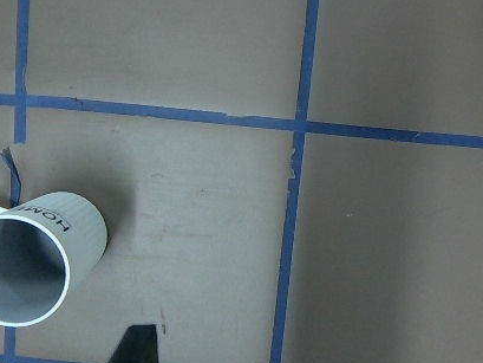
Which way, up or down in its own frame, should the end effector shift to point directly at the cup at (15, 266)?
You'd move down.
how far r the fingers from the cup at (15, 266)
Estimated at 37.7 centimeters.
